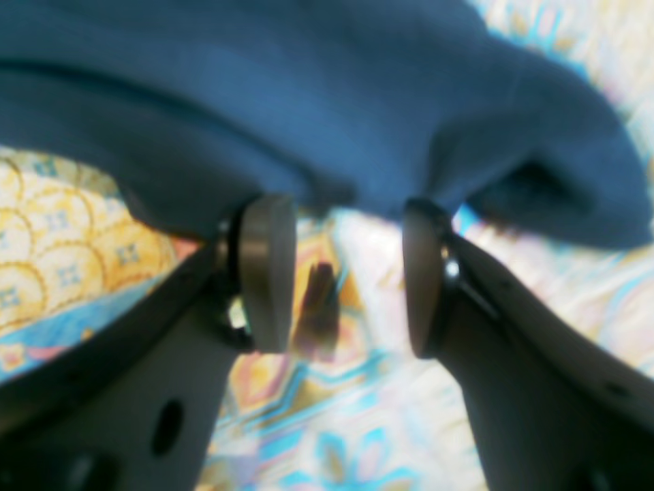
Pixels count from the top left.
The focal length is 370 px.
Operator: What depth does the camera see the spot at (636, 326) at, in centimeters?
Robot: 17.8
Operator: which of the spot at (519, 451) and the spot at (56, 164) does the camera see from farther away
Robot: spot at (56, 164)
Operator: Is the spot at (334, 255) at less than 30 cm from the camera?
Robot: yes
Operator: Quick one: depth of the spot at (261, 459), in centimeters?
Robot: 16.9
